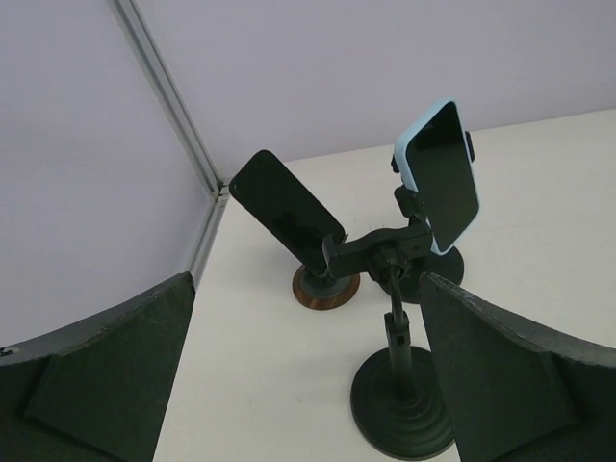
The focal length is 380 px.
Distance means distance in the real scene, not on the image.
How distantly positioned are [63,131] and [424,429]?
517 mm

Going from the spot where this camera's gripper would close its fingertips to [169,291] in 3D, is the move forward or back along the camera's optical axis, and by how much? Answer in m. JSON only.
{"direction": "back", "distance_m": 0.025}

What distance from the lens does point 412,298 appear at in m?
0.460

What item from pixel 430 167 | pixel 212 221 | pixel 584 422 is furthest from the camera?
pixel 212 221

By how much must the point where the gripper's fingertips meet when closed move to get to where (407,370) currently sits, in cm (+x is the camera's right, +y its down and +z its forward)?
(8.6, 9.8, 17.7)

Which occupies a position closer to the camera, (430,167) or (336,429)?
(430,167)

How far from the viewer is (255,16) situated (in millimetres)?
580

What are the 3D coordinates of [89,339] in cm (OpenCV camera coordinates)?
(-4.9, 2.3, 8.3)

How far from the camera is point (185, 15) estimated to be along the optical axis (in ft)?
1.919

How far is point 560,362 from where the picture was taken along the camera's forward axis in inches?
2.57

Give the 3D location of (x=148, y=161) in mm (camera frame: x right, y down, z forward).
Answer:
(-262, -123, 610)

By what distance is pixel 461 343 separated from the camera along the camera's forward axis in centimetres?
10.8

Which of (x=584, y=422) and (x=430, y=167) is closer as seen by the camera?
(x=584, y=422)

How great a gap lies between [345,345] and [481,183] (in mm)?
339

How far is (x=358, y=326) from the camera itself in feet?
1.506

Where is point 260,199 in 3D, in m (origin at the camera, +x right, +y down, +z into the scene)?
(-0.055, -0.041, 0.416)

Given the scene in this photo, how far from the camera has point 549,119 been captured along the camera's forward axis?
2.152 feet

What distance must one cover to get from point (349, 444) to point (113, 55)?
0.606 m

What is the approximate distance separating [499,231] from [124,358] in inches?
20.32

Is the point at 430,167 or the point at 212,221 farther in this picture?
the point at 212,221

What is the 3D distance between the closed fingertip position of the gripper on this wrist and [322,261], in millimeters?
300

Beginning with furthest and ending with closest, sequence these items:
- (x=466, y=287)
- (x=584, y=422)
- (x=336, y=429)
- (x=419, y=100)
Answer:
1. (x=419, y=100)
2. (x=466, y=287)
3. (x=336, y=429)
4. (x=584, y=422)

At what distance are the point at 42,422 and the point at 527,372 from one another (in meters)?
0.091

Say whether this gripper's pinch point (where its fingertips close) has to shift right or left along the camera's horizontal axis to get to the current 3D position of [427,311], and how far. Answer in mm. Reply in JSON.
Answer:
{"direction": "right", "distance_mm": 45}

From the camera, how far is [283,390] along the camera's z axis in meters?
0.424

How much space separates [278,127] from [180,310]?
62.9 centimetres

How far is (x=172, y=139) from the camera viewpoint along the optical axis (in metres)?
0.690
